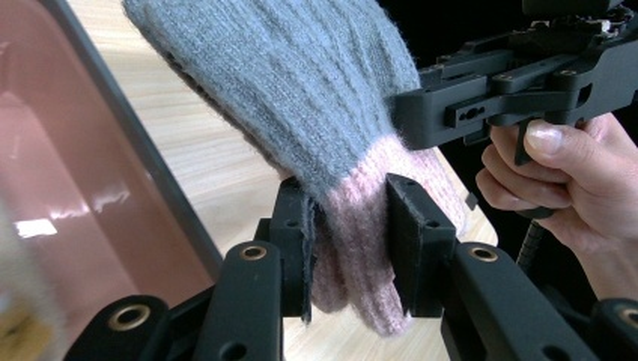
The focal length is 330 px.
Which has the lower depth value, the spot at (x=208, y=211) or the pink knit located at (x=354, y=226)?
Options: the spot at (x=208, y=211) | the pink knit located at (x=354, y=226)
the pink knit located at (x=354, y=226)
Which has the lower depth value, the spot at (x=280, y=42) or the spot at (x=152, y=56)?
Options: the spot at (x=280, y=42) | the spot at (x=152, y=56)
the spot at (x=280, y=42)
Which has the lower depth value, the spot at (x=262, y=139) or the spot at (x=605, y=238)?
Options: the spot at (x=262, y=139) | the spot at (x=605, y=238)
the spot at (x=262, y=139)
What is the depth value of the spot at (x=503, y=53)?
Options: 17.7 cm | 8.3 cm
17.7 cm
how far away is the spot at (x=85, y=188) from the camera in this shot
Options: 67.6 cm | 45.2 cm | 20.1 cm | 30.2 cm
20.1 cm
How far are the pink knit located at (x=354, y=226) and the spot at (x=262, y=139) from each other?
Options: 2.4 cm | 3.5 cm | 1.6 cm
3.5 cm
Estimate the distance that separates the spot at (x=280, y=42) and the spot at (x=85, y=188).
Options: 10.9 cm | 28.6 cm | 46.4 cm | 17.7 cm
17.7 cm
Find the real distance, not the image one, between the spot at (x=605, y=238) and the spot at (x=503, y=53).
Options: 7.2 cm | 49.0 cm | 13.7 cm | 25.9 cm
13.7 cm
